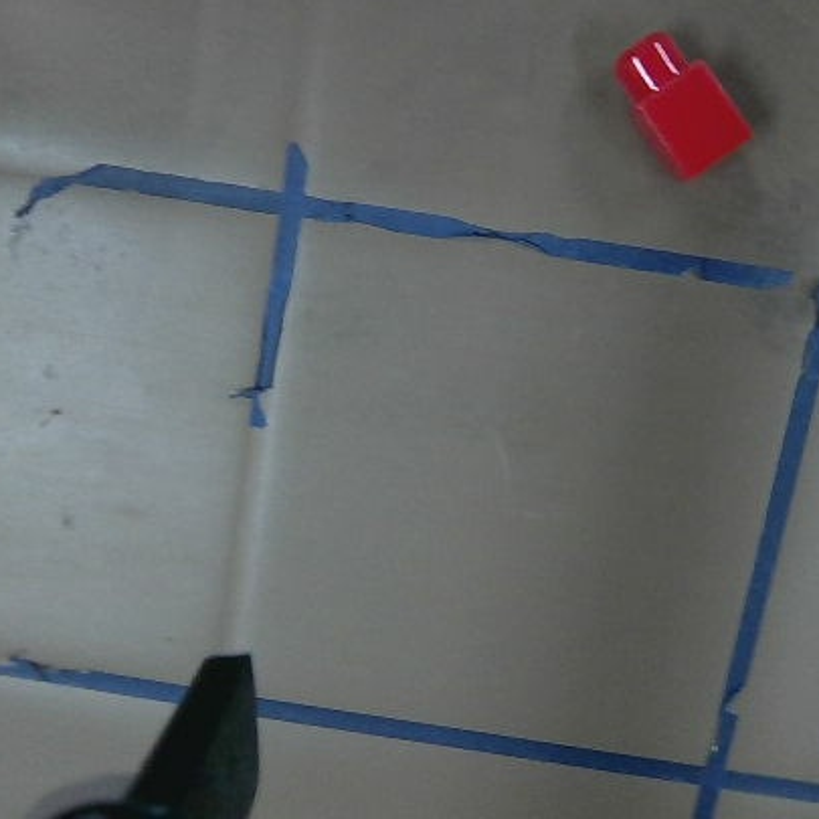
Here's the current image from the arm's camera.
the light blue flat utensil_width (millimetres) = Not found.
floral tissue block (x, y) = No floral tissue block in view.
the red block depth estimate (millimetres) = 372
